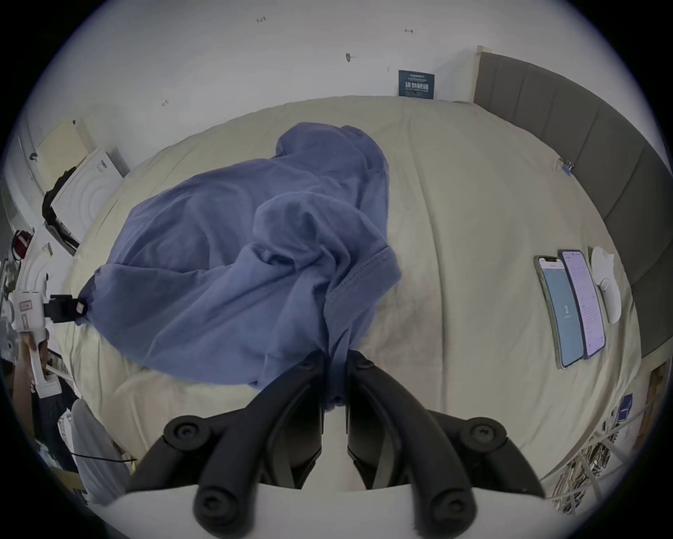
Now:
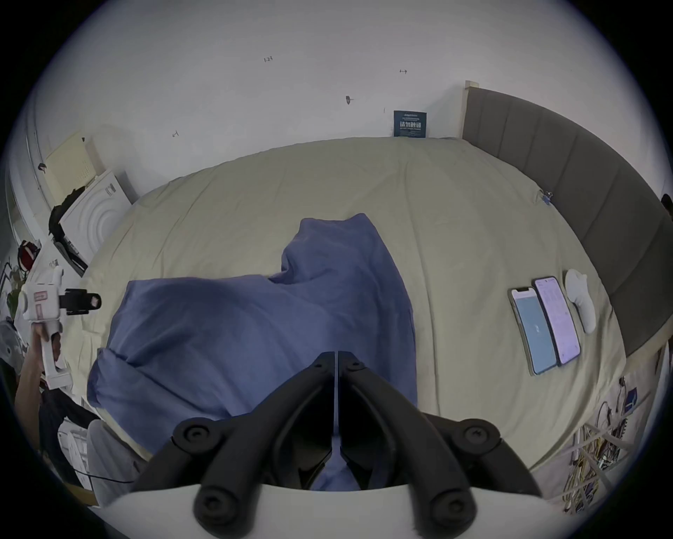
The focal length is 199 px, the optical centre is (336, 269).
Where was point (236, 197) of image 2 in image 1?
[218, 153]
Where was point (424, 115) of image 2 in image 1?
[432, 77]
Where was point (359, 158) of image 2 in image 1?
[357, 110]
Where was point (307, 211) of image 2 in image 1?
hidden
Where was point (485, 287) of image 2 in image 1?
[507, 250]
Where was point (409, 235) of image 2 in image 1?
[413, 182]
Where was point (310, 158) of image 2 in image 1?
[303, 112]
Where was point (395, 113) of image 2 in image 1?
[400, 72]
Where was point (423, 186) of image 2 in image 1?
[429, 136]
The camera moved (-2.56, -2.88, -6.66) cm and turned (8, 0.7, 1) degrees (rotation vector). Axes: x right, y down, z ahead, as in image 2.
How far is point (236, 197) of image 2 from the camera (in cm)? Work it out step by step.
In image 1: (218, 153)
Lens distortion: too large to triangulate
Depth: about 49.5 cm
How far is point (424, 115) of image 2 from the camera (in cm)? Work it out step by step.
In image 1: (432, 77)
Lens distortion: too large to triangulate
Depth: about 74.5 cm
